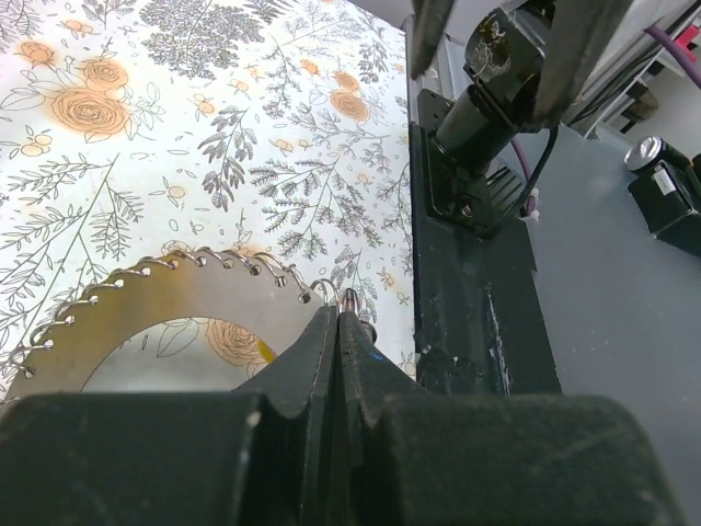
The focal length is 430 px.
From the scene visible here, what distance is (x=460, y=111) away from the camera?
0.38m

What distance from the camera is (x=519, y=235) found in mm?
404

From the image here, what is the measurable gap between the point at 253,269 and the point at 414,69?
94 mm

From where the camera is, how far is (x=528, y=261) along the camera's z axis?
15.20 inches

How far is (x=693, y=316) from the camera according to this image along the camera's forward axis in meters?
0.47

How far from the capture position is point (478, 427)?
3.2 centimetres

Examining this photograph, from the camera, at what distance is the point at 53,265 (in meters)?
0.20

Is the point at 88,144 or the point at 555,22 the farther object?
the point at 88,144

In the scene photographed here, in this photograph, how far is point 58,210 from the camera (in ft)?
0.72

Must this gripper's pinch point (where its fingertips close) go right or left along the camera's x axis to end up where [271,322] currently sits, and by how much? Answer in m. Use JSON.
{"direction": "left", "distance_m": 0.026}

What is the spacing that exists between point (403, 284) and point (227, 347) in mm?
133

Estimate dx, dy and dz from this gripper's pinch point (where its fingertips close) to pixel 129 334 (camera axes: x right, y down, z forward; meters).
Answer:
(-0.083, 0.009, 0.020)

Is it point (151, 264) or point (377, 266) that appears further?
point (377, 266)

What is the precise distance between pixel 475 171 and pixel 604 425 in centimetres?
40.7

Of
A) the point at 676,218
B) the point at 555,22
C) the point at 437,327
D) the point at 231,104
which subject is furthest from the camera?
the point at 676,218

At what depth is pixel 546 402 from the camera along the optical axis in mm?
33

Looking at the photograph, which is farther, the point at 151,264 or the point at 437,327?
the point at 437,327

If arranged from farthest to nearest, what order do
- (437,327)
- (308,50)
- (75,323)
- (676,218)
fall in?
(676,218) > (308,50) > (437,327) > (75,323)

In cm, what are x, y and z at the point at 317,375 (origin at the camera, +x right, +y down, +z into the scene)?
(-0.5, 2.2, 8.7)

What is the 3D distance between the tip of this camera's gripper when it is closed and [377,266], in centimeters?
15.3

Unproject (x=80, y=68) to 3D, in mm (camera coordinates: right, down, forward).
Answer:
(-173, -131, 281)

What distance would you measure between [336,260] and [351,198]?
0.208ft

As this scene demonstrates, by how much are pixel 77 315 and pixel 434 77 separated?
1.584 feet

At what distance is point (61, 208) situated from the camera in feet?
0.73

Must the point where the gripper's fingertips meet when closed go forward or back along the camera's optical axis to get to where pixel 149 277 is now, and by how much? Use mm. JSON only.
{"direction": "forward", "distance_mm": 20}

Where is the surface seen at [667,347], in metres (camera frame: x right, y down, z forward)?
(0.316, 0.079, 0.412)

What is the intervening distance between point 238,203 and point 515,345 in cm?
22.2
